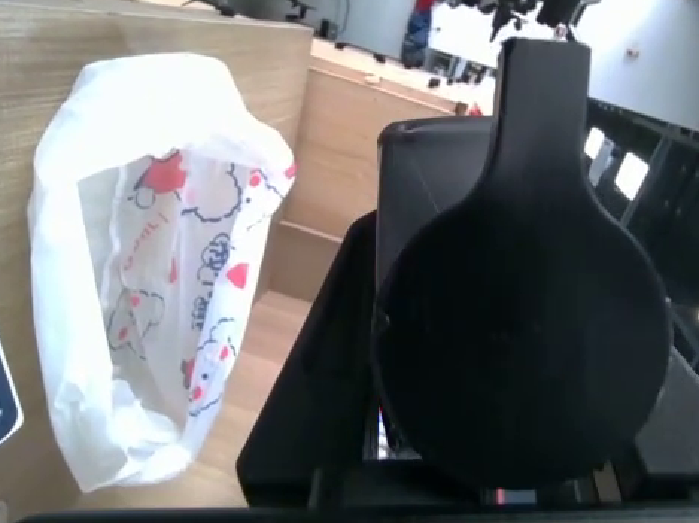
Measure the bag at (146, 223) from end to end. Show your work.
Actual size ≈ 32.7 cm
Opposite edges: (70, 467), (199, 55)
Size in pixels = √((199 − 70)² + (467 − 55)²) = 432 px
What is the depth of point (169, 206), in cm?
45.9
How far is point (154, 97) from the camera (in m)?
0.34
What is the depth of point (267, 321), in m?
0.85
